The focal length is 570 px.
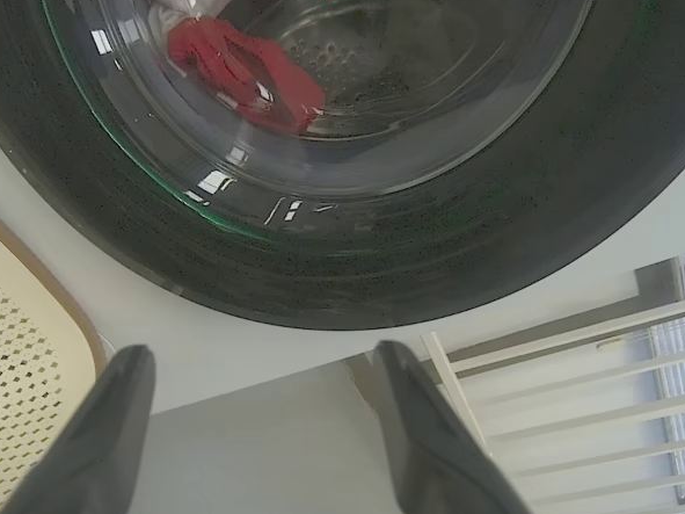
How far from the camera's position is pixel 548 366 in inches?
69.49

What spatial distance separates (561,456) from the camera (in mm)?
1901

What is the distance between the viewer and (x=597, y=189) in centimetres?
37.8

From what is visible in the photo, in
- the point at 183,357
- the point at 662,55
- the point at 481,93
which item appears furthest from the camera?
the point at 183,357

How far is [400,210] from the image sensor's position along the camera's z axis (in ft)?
1.33

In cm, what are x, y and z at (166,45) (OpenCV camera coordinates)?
(-13.7, -16.5, 43.9)

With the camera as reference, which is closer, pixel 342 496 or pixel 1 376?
pixel 1 376

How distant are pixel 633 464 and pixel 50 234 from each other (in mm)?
1980

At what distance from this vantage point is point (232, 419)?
3.139 feet

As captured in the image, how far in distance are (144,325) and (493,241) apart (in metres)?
0.32

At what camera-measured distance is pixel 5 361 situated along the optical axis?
1.639 ft

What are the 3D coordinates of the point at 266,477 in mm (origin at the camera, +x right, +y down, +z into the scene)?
(-135, 400, 980)

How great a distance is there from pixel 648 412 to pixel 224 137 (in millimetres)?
1704

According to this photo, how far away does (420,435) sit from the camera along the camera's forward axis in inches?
3.02

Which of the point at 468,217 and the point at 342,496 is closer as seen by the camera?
the point at 468,217

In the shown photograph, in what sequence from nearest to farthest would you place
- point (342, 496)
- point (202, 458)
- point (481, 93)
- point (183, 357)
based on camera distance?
point (481, 93) → point (183, 357) → point (202, 458) → point (342, 496)

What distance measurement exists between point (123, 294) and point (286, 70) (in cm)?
24.0

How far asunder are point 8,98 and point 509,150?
0.33 meters

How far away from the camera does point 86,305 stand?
49.8cm

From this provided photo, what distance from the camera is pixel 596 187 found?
37.8cm

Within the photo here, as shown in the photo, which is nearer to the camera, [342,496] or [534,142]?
[534,142]

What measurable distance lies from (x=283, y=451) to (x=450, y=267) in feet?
2.59

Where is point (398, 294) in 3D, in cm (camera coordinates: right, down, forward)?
(4.0, 2.8, 41.8)
